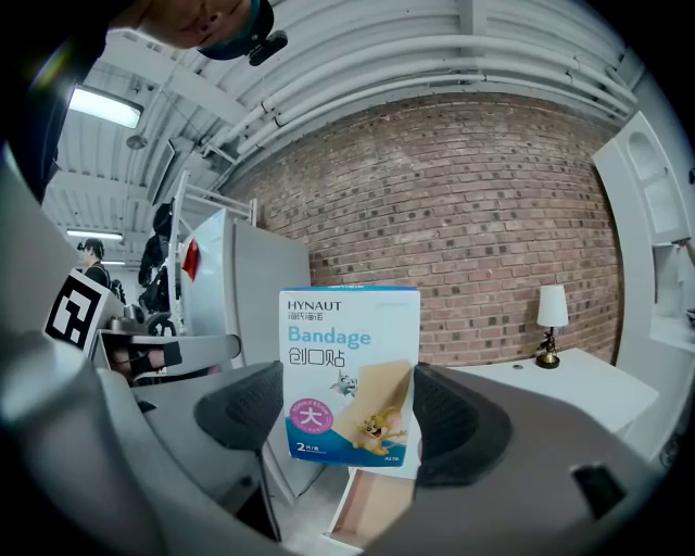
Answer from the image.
In this picture, how far from the camera is pixel (258, 358)? Use mm. Just the number. 553
which one is more distant pixel (204, 263) or pixel (369, 357) pixel (204, 263)
Determine whether pixel (500, 312) or the bandage box at (350, 376) is closer to the camera. bandage box at (350, 376)
How far back from the lens is pixel (361, 139)? Use mm. Just the number. 929
